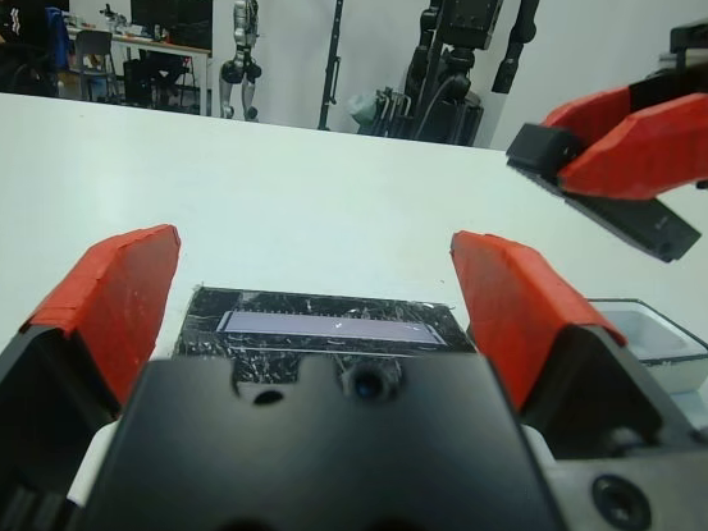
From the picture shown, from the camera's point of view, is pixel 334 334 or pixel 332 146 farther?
pixel 332 146

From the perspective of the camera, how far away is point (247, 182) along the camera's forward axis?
347 mm

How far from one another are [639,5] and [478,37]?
1.368m

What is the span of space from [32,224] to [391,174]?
1.112ft

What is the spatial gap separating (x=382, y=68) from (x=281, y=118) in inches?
24.01

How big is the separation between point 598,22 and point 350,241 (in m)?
2.574

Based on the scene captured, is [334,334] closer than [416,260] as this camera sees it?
Yes

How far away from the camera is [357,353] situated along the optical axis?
0.135 meters

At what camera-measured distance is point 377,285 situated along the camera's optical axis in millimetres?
231

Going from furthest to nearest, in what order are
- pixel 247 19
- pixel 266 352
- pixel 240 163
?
pixel 247 19, pixel 240 163, pixel 266 352

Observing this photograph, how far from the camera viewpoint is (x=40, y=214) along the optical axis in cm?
23.3

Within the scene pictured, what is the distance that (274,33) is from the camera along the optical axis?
6.469 feet

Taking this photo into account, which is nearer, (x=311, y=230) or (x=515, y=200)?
(x=311, y=230)

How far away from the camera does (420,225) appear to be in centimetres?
32.7

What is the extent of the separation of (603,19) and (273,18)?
5.629 ft

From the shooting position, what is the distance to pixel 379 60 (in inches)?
83.24

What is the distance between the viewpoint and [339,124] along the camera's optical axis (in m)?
2.240

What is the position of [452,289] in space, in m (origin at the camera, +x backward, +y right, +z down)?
(-0.243, 0.060, 0.015)

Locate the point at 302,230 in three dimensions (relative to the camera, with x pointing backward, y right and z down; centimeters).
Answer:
(-28.0, -3.7, -2.5)

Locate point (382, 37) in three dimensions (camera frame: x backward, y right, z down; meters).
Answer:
(-2.072, 0.145, -1.196)

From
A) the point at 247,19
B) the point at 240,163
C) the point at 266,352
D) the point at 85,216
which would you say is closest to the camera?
the point at 266,352

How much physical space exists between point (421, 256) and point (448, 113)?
1407 millimetres

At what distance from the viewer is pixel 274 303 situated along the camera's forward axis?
0.151 m
